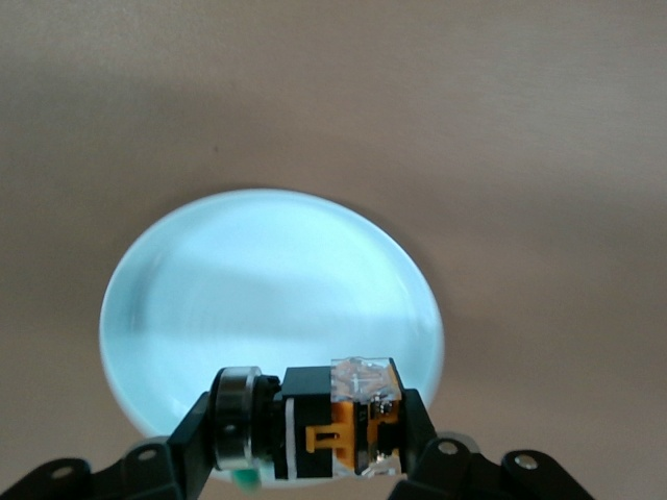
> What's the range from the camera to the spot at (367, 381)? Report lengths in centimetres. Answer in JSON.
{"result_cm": 14.1}
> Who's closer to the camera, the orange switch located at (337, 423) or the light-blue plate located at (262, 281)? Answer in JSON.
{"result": "orange switch"}
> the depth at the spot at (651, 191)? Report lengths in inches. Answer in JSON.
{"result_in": 8.3}
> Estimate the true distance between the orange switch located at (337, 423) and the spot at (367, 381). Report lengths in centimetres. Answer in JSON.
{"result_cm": 1.8}
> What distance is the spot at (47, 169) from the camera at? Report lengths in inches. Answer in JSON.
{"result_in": 7.8}
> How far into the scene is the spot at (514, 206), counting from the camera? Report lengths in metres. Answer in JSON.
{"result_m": 0.213}
